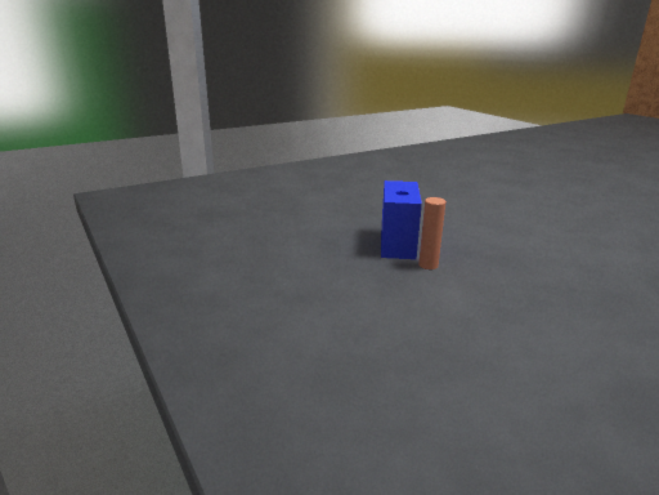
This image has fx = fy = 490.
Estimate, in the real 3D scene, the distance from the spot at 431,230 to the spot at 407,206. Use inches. 1.5 inches
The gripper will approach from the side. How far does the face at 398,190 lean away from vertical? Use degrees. 87°
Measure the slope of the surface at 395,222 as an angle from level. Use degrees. 90°
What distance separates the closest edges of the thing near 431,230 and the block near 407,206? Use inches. 0.3 inches
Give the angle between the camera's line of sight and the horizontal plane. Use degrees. 25°
